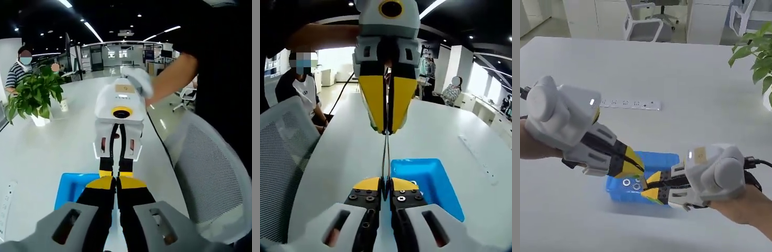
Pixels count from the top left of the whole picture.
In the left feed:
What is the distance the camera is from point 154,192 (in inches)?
10.23

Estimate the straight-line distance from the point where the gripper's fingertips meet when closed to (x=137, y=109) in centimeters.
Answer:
8.8

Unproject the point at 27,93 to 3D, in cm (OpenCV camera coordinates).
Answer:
(-47.5, -16.5, 36.5)

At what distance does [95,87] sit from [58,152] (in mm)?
889

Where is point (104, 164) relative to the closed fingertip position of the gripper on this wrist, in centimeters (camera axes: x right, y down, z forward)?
(-2.5, 0.3, 5.2)

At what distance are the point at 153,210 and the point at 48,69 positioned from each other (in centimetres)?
67.5

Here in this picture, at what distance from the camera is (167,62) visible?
14.558 feet

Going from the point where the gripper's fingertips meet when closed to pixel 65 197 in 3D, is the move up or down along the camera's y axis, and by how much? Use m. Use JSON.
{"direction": "down", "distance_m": 0.137}

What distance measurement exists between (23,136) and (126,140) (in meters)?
0.658

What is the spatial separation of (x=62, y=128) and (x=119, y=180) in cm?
52.0

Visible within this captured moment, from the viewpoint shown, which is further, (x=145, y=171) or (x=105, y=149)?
(x=145, y=171)

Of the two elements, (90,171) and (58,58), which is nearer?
(90,171)

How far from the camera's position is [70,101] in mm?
806

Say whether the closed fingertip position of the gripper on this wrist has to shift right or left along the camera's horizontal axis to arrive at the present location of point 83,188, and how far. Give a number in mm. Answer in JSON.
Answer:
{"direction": "left", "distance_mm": 111}

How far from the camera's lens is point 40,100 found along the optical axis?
1.182 ft

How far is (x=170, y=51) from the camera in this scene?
394.0 cm

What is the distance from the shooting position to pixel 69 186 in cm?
25.6

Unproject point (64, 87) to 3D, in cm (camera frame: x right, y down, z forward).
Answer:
(-82.3, -53.4, 128.4)

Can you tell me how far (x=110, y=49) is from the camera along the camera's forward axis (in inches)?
190.88

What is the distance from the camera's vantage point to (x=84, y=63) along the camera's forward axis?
5.036m

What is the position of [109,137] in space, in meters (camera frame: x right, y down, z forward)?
(-0.028, 0.019, 0.184)

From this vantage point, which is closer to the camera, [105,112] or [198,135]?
[105,112]

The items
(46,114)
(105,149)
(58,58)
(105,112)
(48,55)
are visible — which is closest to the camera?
(105,112)

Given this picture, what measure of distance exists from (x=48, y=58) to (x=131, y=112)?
6242 mm

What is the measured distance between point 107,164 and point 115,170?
0.575 feet

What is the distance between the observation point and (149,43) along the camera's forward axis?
4.741 metres

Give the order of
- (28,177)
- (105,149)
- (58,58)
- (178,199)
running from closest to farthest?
1. (105,149)
2. (178,199)
3. (28,177)
4. (58,58)
